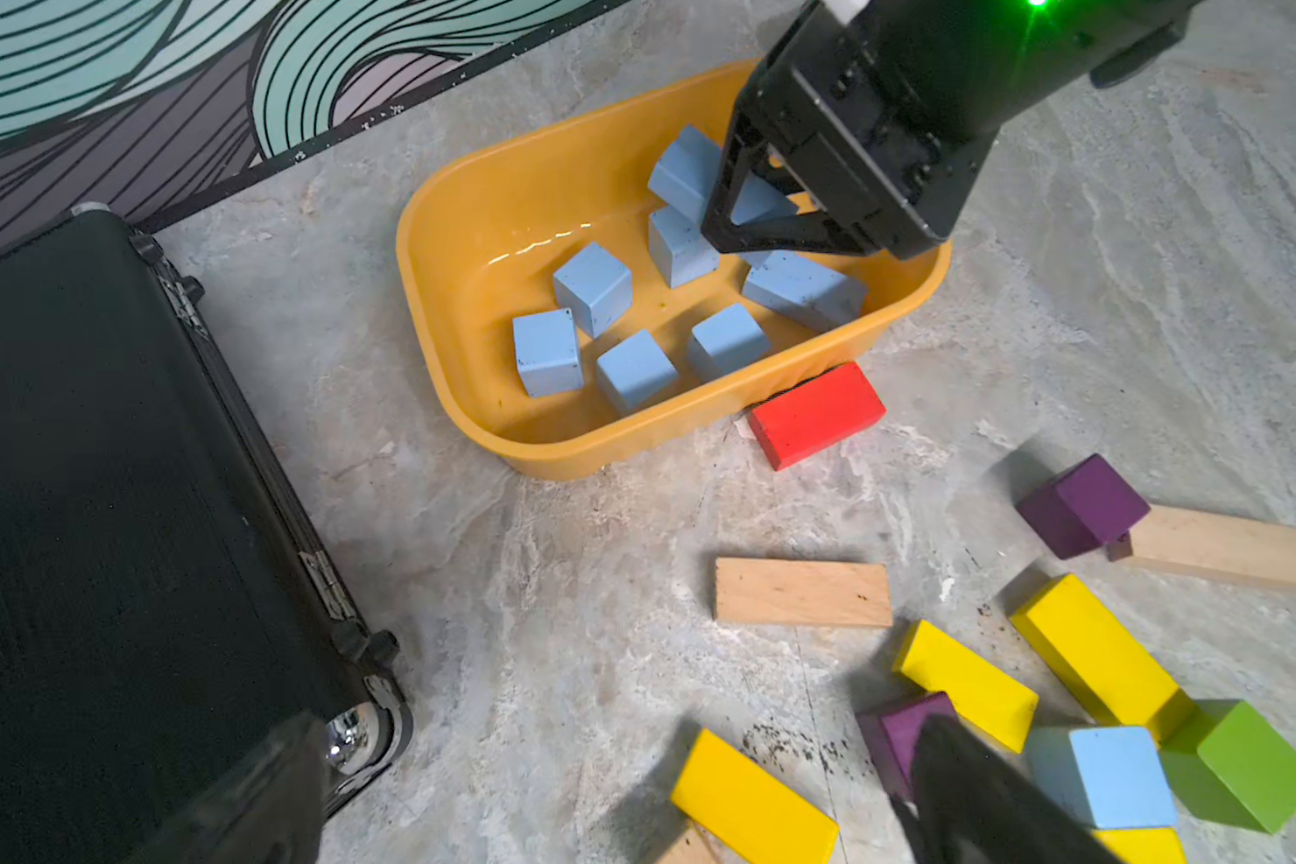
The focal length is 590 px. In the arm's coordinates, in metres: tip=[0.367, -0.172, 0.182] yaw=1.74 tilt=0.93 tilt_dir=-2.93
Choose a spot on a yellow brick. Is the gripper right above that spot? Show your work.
Yellow brick: at (729, 793)
Going straight down, the gripper lands at: (640, 720)
Error right in the picture ≈ 0.034 m
Error up in the picture ≈ -0.024 m
Picture right, in the arm's axes = (cos(yaw), sin(yaw)) = (cos(1.74), sin(1.74)) = (-0.168, 0.986)
Picture up, in the arm's axes = (-sin(yaw), cos(yaw)) = (-0.986, -0.168)
Move = error right · picture right + error up · picture up = 0.034 · (-0.168, 0.986) + (-0.024) · (-0.986, -0.168) = (0.018, 0.038) m
New position = tip + move = (0.367, -0.172) + (0.018, 0.038) = (0.385, -0.134) m
Length of the move = √(0.018² + 0.038²) = 0.042 m
Lined up (within 0.02 m)? 0.042 ≥ 0.02, so no
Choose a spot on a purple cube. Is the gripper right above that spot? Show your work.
Purple cube: at (1086, 509)
Going straight down, the gripper lands at: (640, 720)
Error right in the picture ≈ 0.192 m
Error up in the picture ≈ 0.076 m
Picture right, in the arm's axes = (cos(yaw), sin(yaw)) = (cos(1.74), sin(1.74)) = (-0.168, 0.986)
Picture up, in the arm's axes = (-sin(yaw), cos(yaw)) = (-0.986, -0.168)
Move = error right · picture right + error up · picture up = 0.192 · (-0.168, 0.986) + 0.076 · (-0.986, -0.168) = (-0.107, 0.177) m
New position = tip + move = (0.367, -0.172) + (-0.107, 0.177) = (0.260, 0.005) m
Length of the move = √((-0.107)² + 0.177²) = 0.207 m
Lined up (within 0.02 m)? 0.207 ≥ 0.02, so no
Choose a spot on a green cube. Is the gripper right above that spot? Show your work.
Green cube: at (1237, 775)
Going straight down, the gripper lands at: (640, 720)
Error right in the picture ≈ 0.215 m
Error up in the picture ≈ -0.016 m
Picture right, in the arm's axes = (cos(yaw), sin(yaw)) = (cos(1.74), sin(1.74)) = (-0.168, 0.986)
Picture up, in the arm's axes = (-sin(yaw), cos(yaw)) = (-0.986, -0.168)
Move = error right · picture right + error up · picture up = 0.215 · (-0.168, 0.986) + (-0.016) · (-0.986, -0.168) = (-0.020, 0.215) m
New position = tip + move = (0.367, -0.172) + (-0.020, 0.215) = (0.347, 0.043) m
Length of the move = √((-0.020)² + 0.215²) = 0.216 m
Lined up (within 0.02 m)? 0.216 ≥ 0.02, so no
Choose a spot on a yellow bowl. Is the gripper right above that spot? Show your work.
Yellow bowl: at (514, 206)
Going straight down, the gripper lands at: (640, 720)
Error right in the picture ≈ -0.066 m
Error up in the picture ≈ 0.241 m
Picture right, in the arm's axes = (cos(yaw), sin(yaw)) = (cos(1.74), sin(1.74)) = (-0.168, 0.986)
Picture up, in the arm's axes = (-sin(yaw), cos(yaw)) = (-0.986, -0.168)
Move = error right · picture right + error up · picture up = -0.066 · (-0.168, 0.986) + 0.241 · (-0.986, -0.168) = (-0.227, -0.106) m
New position = tip + move = (0.367, -0.172) + (-0.227, -0.106) = (0.140, -0.278) m
Length of the move = √((-0.227)² + (-0.106)²) = 0.251 m
Lined up (within 0.02 m)? 0.251 ≥ 0.02, so no
